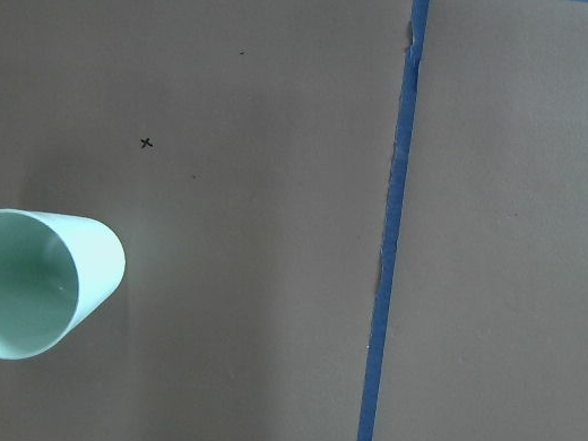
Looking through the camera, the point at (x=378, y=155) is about 33.4 centimeters away.
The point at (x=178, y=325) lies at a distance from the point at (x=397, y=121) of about 19.6 centimeters.
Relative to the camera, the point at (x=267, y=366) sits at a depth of 35.0 centimeters.
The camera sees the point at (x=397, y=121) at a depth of 33.2 centimeters.
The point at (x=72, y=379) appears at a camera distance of 35.9 centimeters.
